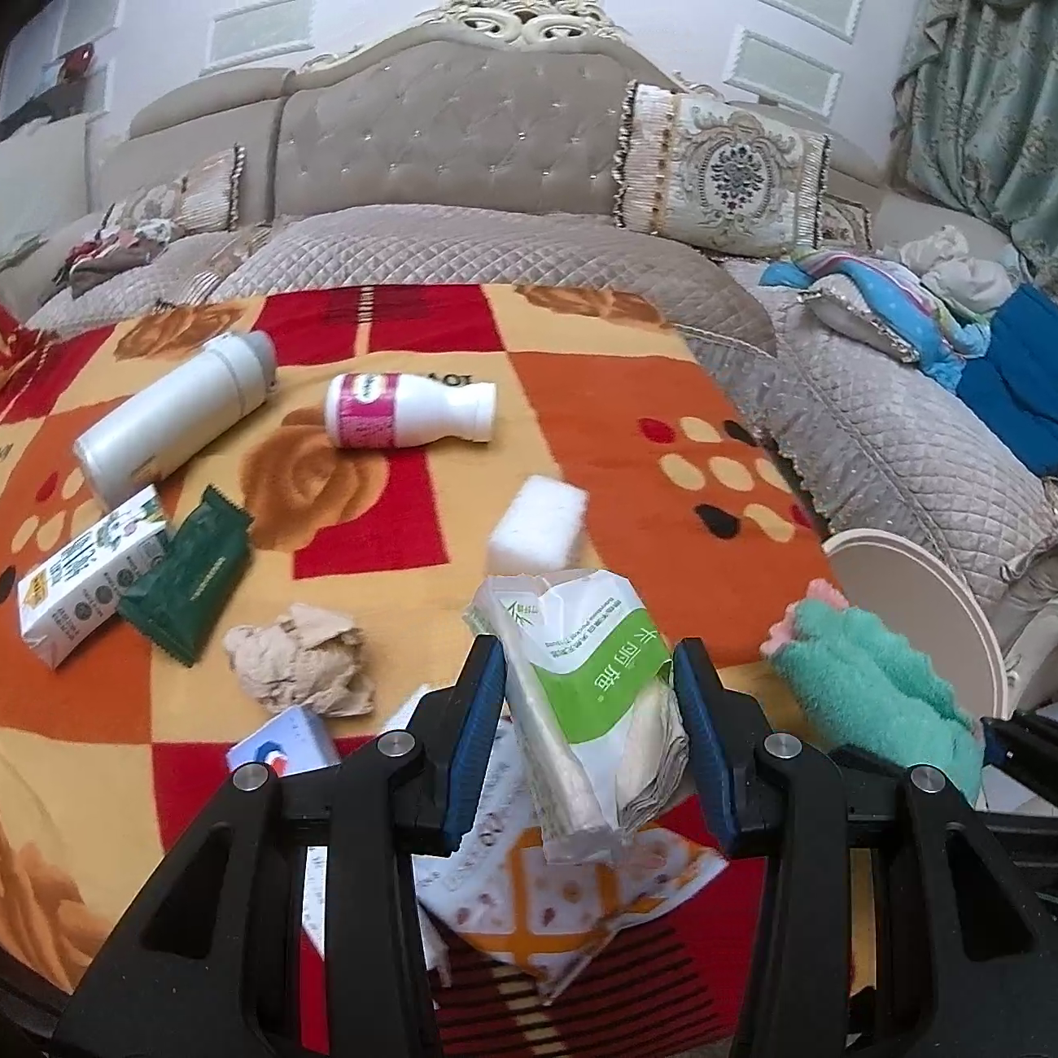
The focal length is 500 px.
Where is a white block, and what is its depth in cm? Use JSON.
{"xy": [538, 534], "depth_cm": 24.7}
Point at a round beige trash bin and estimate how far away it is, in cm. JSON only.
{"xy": [886, 574], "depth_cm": 47.5}
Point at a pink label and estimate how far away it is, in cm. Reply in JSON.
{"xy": [366, 402], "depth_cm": 28.1}
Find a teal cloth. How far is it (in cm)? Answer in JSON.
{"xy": [868, 692], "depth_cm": 14.7}
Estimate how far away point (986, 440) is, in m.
0.761
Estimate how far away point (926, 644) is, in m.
0.470
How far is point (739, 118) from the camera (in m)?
1.079
